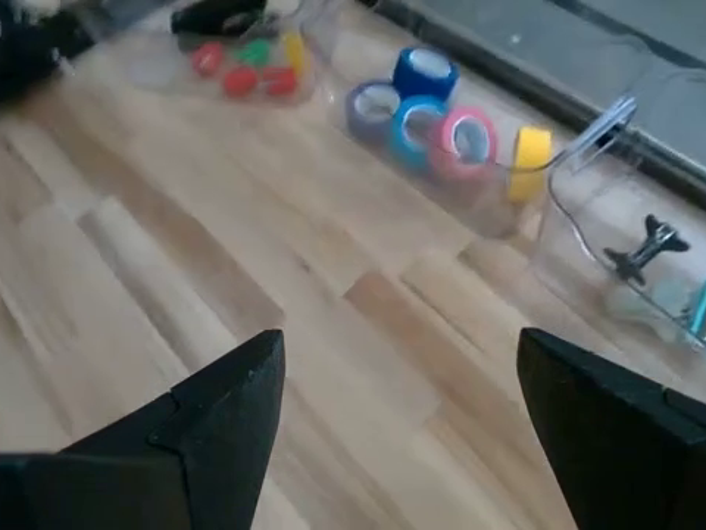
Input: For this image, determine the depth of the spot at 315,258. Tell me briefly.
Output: That's 42.6 cm.
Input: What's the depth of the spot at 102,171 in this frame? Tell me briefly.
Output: It's roughly 50.0 cm from the lens.
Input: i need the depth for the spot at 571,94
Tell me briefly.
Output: 46.3 cm, roughly.
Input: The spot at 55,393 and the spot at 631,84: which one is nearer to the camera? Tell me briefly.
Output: Pretty sure it's the spot at 55,393.
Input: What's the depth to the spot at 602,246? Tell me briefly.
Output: 40.2 cm.
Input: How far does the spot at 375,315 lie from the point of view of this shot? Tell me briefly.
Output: Looks like 39.5 cm.
